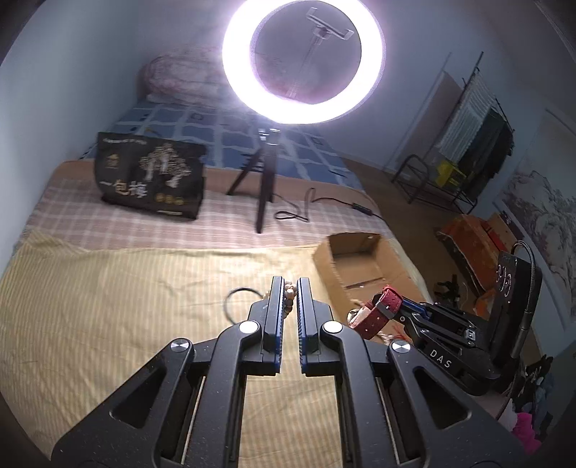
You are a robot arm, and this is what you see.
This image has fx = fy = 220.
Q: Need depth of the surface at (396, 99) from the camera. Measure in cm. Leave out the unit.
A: 157.1
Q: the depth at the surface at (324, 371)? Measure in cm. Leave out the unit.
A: 6.3
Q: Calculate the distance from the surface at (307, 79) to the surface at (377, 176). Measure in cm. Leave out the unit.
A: 185.9
